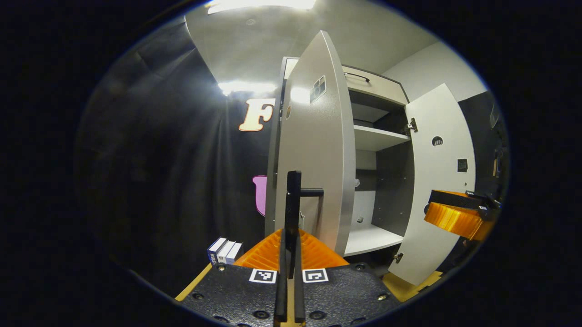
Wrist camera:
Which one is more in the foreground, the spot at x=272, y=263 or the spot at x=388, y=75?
The spot at x=272, y=263

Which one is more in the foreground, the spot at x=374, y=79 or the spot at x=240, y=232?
The spot at x=374, y=79

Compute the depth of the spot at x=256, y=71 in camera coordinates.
25.0 centimetres

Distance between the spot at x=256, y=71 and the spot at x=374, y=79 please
24.1 centimetres

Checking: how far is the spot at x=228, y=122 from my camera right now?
29.7 centimetres

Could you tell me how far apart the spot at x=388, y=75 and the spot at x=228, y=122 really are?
47.2 centimetres

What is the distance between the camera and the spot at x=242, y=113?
29.9 centimetres

